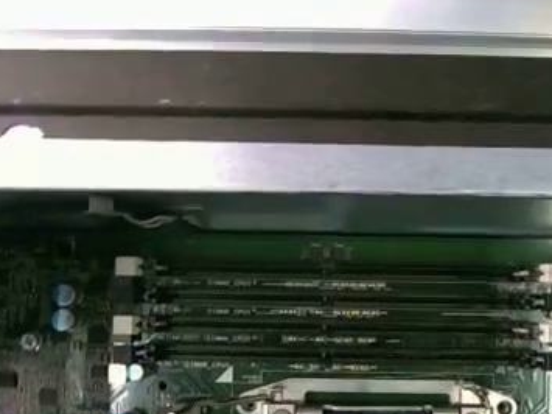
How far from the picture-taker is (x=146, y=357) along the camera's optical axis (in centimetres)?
21.8

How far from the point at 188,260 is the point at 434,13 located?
145mm

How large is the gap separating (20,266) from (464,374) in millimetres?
170

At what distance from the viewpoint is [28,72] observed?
0.282ft

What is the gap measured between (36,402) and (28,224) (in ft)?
0.225

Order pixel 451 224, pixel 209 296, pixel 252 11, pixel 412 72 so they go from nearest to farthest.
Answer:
pixel 412 72, pixel 451 224, pixel 209 296, pixel 252 11

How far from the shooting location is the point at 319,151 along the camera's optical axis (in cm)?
8.2

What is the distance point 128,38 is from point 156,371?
0.464 feet

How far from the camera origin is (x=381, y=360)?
0.220 metres

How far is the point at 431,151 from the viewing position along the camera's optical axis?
8.0cm

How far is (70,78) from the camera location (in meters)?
0.085

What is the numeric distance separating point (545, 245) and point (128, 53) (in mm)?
182

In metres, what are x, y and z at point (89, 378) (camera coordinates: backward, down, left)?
(-0.230, 0.064, 0.069)

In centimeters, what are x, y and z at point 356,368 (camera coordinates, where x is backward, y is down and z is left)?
(-22.1, 5.9, -3.0)

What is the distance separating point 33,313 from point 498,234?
6.82 inches

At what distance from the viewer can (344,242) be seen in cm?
22.8

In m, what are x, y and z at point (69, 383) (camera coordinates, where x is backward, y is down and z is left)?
(-0.231, 0.066, 0.076)

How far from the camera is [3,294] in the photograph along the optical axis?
0.780 feet

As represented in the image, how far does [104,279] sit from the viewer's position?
0.770 feet

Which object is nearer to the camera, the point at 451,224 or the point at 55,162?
the point at 55,162

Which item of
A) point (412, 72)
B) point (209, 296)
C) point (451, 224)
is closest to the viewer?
point (412, 72)

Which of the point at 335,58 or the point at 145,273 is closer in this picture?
the point at 335,58
